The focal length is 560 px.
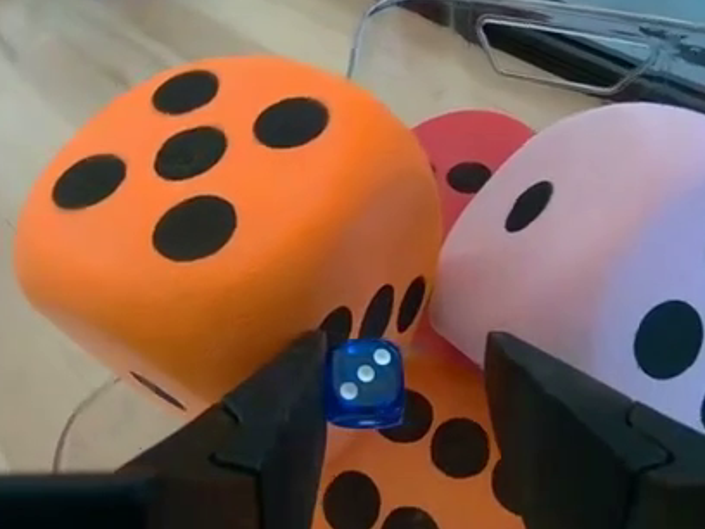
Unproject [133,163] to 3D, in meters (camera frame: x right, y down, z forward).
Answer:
(-0.048, -0.022, 0.123)

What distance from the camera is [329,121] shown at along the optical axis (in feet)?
0.393

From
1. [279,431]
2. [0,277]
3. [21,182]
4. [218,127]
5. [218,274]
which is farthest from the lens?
[21,182]

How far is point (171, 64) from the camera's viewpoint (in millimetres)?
426

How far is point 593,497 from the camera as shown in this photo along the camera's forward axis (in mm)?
68

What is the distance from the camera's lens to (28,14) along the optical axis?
1.617 feet

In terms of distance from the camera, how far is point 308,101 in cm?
12.5

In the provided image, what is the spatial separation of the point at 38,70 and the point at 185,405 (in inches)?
16.65

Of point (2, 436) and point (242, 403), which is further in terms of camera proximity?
point (2, 436)

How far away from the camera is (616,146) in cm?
13.0

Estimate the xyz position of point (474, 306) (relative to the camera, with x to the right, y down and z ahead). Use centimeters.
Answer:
(3.1, 1.1, 14.2)

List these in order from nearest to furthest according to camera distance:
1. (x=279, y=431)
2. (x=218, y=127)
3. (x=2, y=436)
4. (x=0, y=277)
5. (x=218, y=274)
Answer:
1. (x=279, y=431)
2. (x=218, y=274)
3. (x=218, y=127)
4. (x=2, y=436)
5. (x=0, y=277)

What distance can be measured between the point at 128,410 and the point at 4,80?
32.0cm

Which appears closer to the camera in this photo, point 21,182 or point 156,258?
point 156,258

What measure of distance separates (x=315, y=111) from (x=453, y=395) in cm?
9.4

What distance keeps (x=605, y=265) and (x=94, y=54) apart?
45.3cm

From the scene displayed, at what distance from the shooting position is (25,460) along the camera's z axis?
0.875ft

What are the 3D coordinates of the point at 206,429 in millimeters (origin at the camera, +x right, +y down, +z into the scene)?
(-17, 20, 67)

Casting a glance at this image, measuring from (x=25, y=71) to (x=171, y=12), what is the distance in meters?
0.125

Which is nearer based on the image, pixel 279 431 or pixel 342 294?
pixel 279 431

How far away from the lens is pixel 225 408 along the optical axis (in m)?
0.073

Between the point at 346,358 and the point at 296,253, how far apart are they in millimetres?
21

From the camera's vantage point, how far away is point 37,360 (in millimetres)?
296
